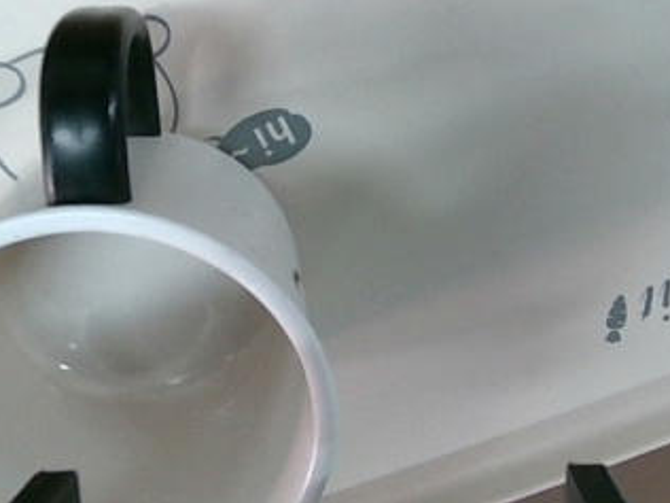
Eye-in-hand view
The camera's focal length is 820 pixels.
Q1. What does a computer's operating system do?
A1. It manages the computer's hardware and lets other programs run on it.

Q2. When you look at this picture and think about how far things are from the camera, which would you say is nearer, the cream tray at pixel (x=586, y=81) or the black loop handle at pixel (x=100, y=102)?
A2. black loop handle

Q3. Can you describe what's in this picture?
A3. A white cup with a black handle sits on a pale surface printed with grey drawings and lettering, with dark gripper tips at the bottom edge.

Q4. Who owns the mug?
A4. I can't tell from the photo who owns it.

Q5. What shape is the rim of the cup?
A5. Round, like a circle

